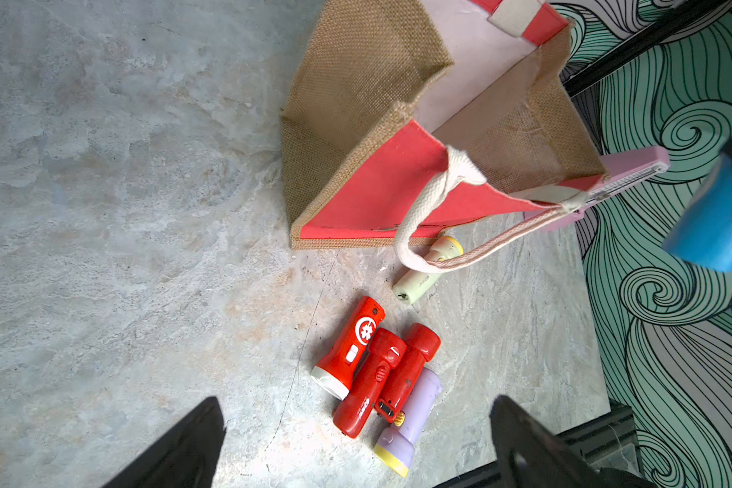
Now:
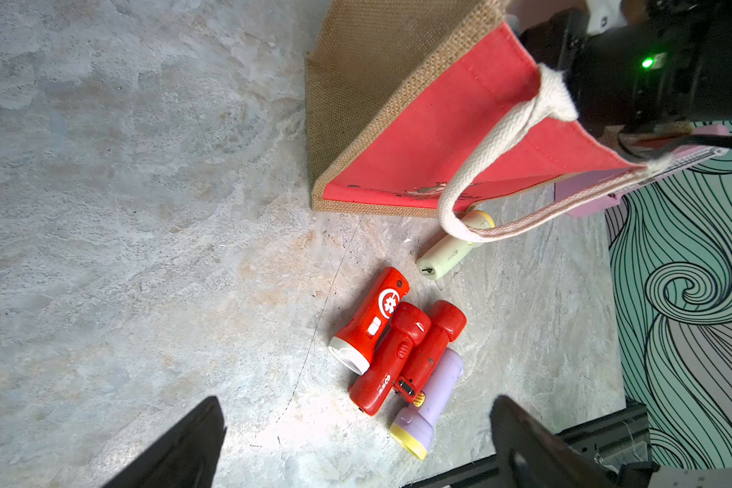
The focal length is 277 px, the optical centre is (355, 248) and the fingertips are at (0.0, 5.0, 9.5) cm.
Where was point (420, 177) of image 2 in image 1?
[380, 220]
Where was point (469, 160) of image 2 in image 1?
[410, 213]
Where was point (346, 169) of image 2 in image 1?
[316, 216]
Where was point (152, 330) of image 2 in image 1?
[146, 373]
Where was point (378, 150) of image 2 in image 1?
[339, 201]
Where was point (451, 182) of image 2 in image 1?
[400, 227]
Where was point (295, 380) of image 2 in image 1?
[281, 409]
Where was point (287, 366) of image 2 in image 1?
[273, 396]
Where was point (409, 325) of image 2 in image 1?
[385, 349]
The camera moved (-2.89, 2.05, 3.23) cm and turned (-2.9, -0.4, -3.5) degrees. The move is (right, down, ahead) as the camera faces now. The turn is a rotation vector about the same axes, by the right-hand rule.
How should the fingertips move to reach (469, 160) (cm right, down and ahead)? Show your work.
Match in image 1: (410, 213)
Lens distortion: small
Without the rotation = (410, 213) rotated by (2.9, 0.4, 3.5) degrees = (415, 202)
Disparity in x = 415 - 469 = -54 px
Pixels from centre = 415 - 355 = 60 px
Depth = (focal length · move right - pixels from centre · move ahead) / disparity = (277 · (-2.89) - 60 · 3.23) / (-54) = (-800.53 - 193.8) / (-54) = -994.33 / (-54) = 18.4 cm
Right of the camera ≈ 7.6 cm
Down from the camera ≈ -5.4 cm
Offset = (right, down, depth) - fingertips = (7.6, -5.4, 18.4) - (0.0, 5.0, 9.5) = (7.6, -10.4, 8.9) cm
Between the fingers? no
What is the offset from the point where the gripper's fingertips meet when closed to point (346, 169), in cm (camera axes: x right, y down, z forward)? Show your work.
Match in image 1: (316, 216)
Lens distortion: small, but non-square pixels can throw off triangulation
Estimated depth ≈ 26.4 cm
Right of the camera ≈ -0.8 cm
Down from the camera ≈ -7.0 cm
Offset = (right, down, depth) - fingertips = (-0.8, -7.0, 26.4) - (0.0, 5.0, 9.5) = (-0.8, -12.0, 16.9) cm
Between the fingers? no
